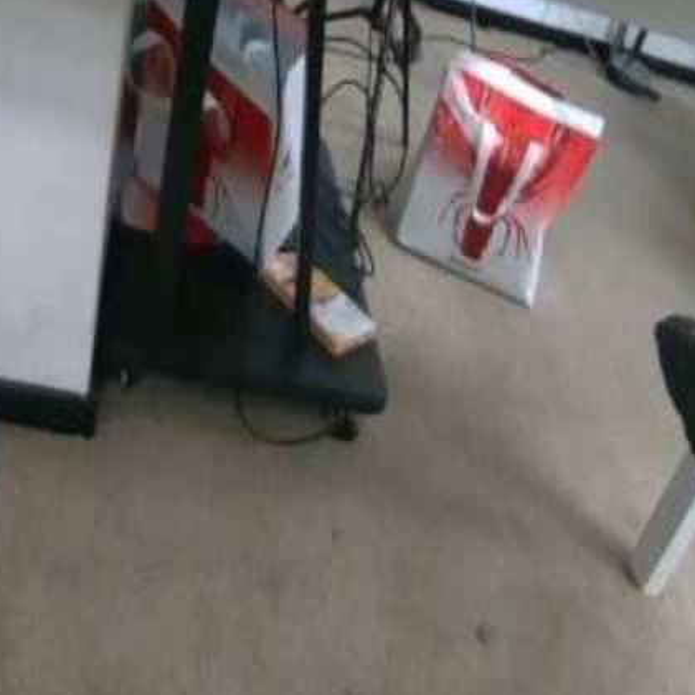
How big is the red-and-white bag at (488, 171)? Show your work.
Actual span ≈ 26.7 cm
Edges: (422, 144), (564, 203)
Span in pixels = sqrt((564 - 422)^2 + (203 - 144)^2) = 154 px
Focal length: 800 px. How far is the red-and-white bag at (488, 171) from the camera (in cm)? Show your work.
Depth = focal length * actual span / span in pixels = 800 * 26.7 / 154 = 138.7 cm
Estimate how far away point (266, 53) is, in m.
1.02
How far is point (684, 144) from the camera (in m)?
2.56
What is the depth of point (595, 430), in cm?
132.2
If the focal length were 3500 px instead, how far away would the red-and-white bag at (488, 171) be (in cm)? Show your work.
Depth = focal length * actual span / span in pixels = 3500 * 26.7 / 154 = 606.8 cm
